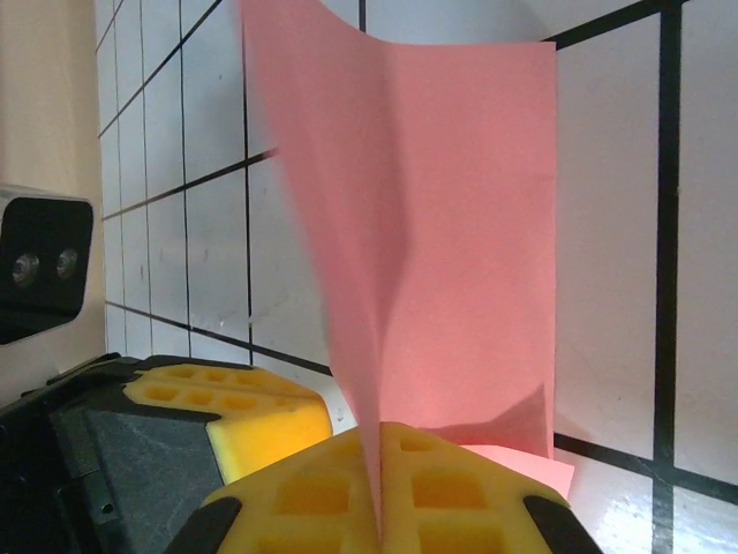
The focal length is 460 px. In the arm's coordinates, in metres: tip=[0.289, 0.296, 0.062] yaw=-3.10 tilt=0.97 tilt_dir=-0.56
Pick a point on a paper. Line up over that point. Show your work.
Paper: at (419, 149)
Where the gripper would land: (512, 409)
Offset right in the image ≈ -0.022 m
Offset up in the image ≈ 0.074 m
Image right, in the arm's axes = (cos(yaw), sin(yaw)) = (cos(-3.10), sin(-3.10)) = (-0.999, -0.042)
Image up, in the arm's axes = (-sin(yaw), cos(yaw)) = (0.042, -0.999)
Move = offset right × image right + offset up × image up = -0.022 × (-0.999, -0.042) + 0.074 × (0.042, -0.999) = (0.025, -0.073) m
Target = tip + move = (0.289, 0.296) + (0.025, -0.073) = (0.314, 0.223) m
Length of the move = √(0.025² + (-0.073)²) = 0.077 m
Lined up already (within 0.02 m)? 0.077 ≥ 0.02, so no
